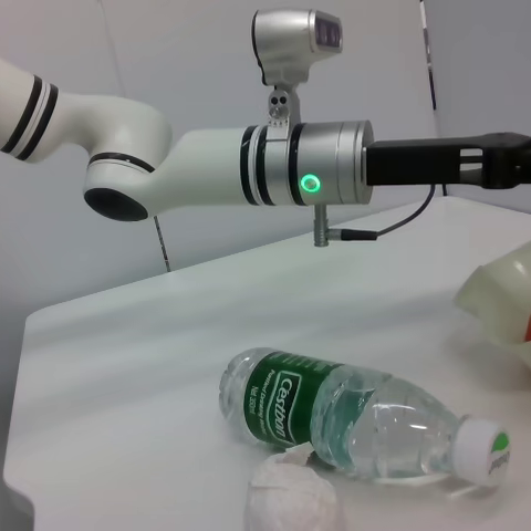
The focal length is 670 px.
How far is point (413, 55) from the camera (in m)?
0.884
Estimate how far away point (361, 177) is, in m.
0.443
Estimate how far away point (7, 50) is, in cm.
78.8
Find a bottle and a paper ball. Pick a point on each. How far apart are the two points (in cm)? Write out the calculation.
Bottle: pixel (354, 415), depth ~ 37.1 cm
Paper ball: pixel (290, 499), depth ~ 32.4 cm
Difference in the image plane ~ 5.0 cm
Depth difference = 37.1 - 32.4 = 4.7 cm
Straight-line distance = sqrt(difference in the image plane**2 + depth difference**2) = sqrt(5.0**2 + 4.7**2) = 6.9 cm
